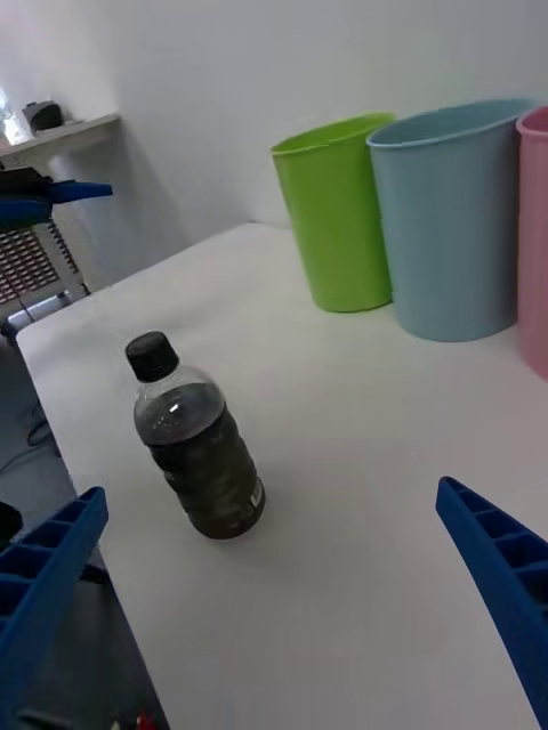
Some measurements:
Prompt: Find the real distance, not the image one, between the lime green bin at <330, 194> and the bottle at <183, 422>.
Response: 35.8cm

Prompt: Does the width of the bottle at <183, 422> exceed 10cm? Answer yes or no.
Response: no

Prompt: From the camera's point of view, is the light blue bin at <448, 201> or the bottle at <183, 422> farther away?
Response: the light blue bin

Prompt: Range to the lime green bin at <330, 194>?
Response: 53.4cm

